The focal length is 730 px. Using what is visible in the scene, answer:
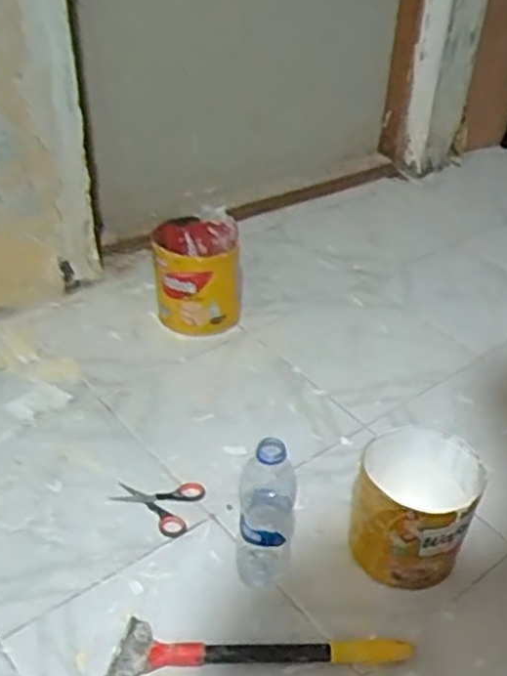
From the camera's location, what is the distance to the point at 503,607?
91.4 cm

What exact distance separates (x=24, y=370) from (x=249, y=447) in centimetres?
42.0

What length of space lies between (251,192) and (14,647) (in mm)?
1225

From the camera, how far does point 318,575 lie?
3.127 feet

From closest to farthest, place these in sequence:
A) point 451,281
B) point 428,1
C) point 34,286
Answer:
1. point 34,286
2. point 451,281
3. point 428,1

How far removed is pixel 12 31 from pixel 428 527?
92.9 cm

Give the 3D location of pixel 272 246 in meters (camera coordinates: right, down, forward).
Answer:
(0.044, -0.195, 1.632)

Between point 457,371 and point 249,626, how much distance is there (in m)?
0.649

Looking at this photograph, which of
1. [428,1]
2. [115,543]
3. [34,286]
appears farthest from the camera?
[428,1]

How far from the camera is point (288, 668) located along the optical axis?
0.827 metres

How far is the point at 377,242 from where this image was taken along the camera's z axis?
67.06 inches

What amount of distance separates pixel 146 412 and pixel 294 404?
0.779 ft

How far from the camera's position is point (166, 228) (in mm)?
1377

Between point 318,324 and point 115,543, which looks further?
point 318,324

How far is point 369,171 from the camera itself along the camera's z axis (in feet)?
6.424

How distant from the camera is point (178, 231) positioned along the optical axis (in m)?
1.374

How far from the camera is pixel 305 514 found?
1.013 meters

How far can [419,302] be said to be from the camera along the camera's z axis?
1519 millimetres

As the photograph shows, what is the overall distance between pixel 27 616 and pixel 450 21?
62.71 inches

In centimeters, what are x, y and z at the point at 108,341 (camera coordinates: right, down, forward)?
(-25.3, 1.0, 133.8)

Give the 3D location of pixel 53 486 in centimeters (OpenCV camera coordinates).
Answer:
(-28.4, 21.6, 106.6)

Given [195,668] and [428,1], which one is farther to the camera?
[428,1]

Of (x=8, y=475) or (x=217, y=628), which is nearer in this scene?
(x=217, y=628)
